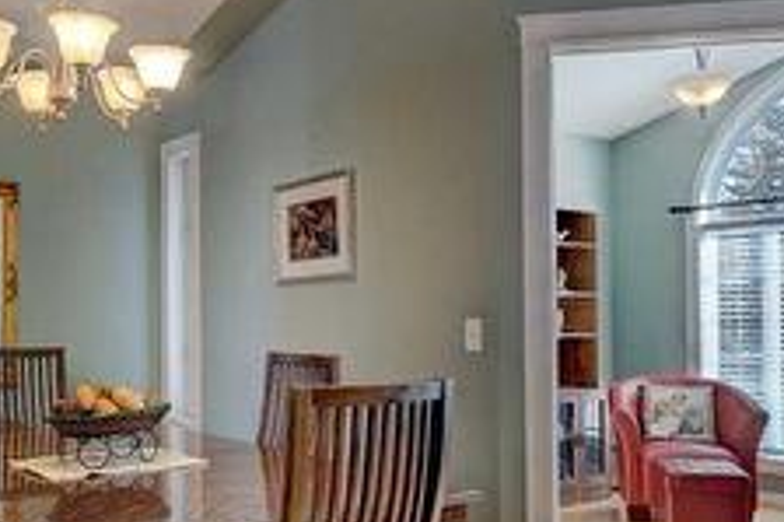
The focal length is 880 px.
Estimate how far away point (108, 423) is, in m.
2.295
